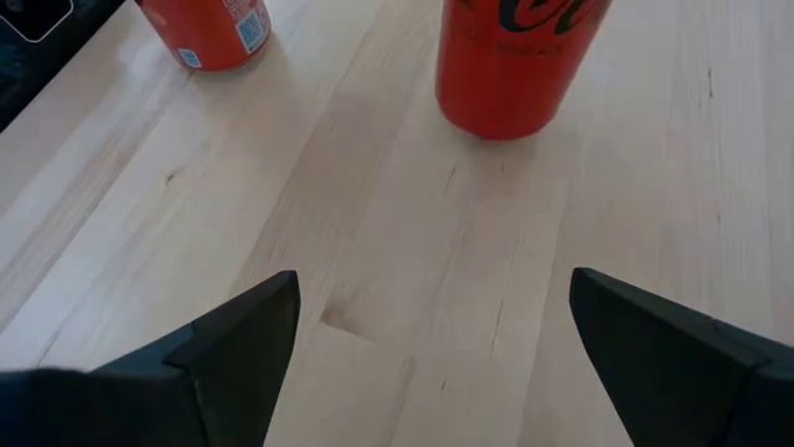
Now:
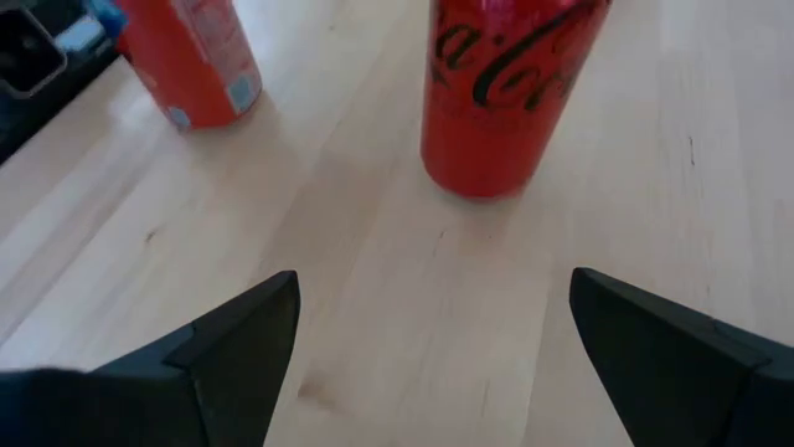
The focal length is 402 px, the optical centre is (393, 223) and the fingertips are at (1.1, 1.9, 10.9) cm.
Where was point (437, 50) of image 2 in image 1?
out of view
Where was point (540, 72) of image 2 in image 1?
out of view
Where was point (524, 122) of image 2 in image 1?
[553, 46]
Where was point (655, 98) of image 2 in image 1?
[675, 30]
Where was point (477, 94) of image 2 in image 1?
[503, 13]
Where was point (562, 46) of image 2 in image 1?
out of view
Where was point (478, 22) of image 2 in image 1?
out of view
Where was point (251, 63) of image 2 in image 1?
[259, 1]
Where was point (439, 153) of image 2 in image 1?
[457, 87]
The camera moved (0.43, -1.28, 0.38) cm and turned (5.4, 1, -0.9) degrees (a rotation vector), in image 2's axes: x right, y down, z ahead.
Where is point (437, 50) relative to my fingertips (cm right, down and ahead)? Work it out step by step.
In image 1: out of view, so can't triangulate
Estimated depth: about 15.4 cm
Right of the camera = (x - centre x) * depth / focal length = (437 - 393) * 15.4 / 402 = 1.7 cm
Down from the camera = (y - centre y) * depth / focal length = (50 - 223) * 15.4 / 402 = -6.6 cm
Offset = (right, down, depth) - fingertips = (1.7, -6.6, 15.4) - (1.1, 1.9, 10.9) = (0.6, -8.5, 4.5) cm
Would closing now pinch that exact spot? no
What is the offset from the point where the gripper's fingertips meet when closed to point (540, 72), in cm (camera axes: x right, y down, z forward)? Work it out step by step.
In image 1: out of view, so can't triangulate
Estimated depth: about 14.4 cm
Right of the camera = (x - centre x) * depth / focal length = (540 - 393) * 14.4 / 402 = 5.3 cm
Down from the camera = (y - centre y) * depth / focal length = (72 - 223) * 14.4 / 402 = -5.4 cm
Offset = (right, down, depth) - fingertips = (5.3, -5.4, 14.4) - (1.1, 1.9, 10.9) = (4.2, -7.3, 3.5) cm
Would closing now pinch that exact spot? no
